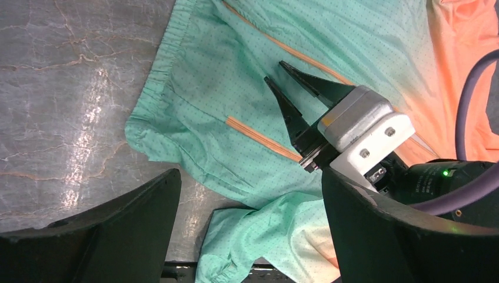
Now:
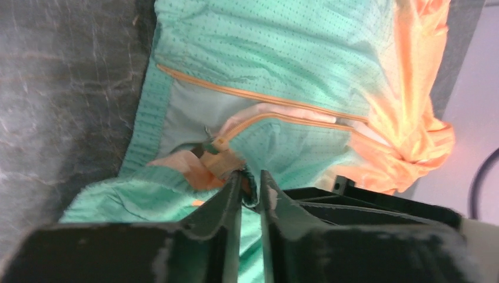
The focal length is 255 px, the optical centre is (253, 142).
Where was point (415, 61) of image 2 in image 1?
[458, 63]
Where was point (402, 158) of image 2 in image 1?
hidden
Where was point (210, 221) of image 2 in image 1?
on the gripper
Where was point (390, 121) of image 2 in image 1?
[430, 122]
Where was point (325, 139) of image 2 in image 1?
hidden
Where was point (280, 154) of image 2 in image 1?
hidden
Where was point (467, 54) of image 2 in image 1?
out of view
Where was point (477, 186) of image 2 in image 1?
out of view
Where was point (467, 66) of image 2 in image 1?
out of view
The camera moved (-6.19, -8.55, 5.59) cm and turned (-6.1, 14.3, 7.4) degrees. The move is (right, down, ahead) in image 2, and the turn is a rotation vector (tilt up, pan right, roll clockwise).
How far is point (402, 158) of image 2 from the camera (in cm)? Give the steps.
In image 1: hidden, so can't triangulate
Depth: about 58.1 cm
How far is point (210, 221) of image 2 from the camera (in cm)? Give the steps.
In image 1: it moves with the camera, so can't triangulate
Depth: about 7.8 cm
